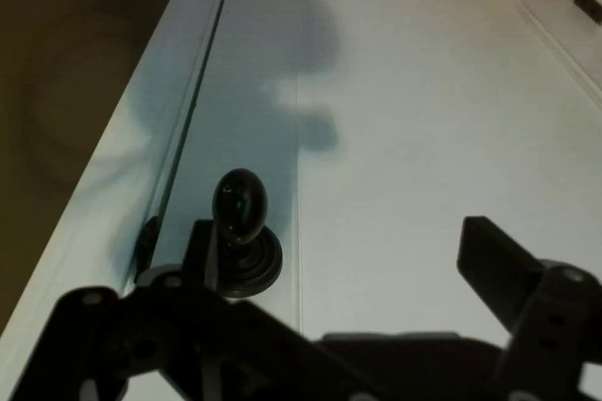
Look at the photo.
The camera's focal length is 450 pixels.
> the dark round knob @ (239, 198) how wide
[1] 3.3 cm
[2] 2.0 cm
[1] 3.3 cm
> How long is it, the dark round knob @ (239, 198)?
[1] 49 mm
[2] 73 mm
[1] 49 mm
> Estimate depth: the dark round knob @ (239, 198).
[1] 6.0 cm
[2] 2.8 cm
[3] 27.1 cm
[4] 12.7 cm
[3] 27.1 cm
